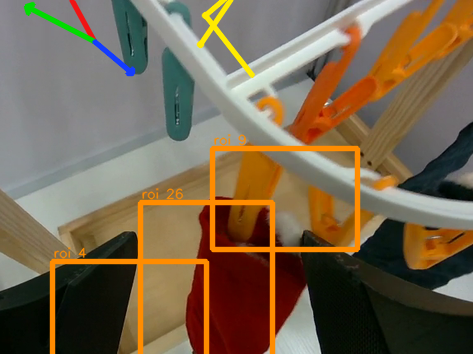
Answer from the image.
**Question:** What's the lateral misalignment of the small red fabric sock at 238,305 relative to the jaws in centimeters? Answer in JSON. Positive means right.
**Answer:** {"right_cm": 1.2}

